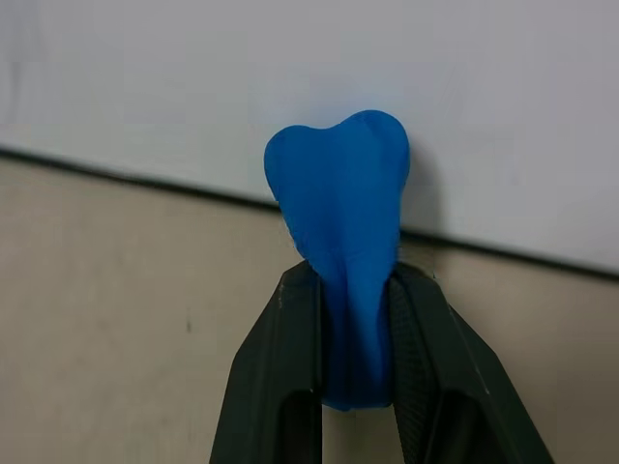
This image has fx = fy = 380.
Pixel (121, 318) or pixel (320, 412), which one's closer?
pixel (320, 412)
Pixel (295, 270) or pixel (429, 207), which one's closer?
pixel (295, 270)
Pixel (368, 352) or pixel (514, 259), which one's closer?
pixel (368, 352)
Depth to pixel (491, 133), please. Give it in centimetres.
10.2 centimeters
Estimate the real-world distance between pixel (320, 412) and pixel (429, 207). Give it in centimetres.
6.9 centimeters
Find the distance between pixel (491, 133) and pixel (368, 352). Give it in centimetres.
6.7 centimeters
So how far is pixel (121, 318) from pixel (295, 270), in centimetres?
6.1 centimeters
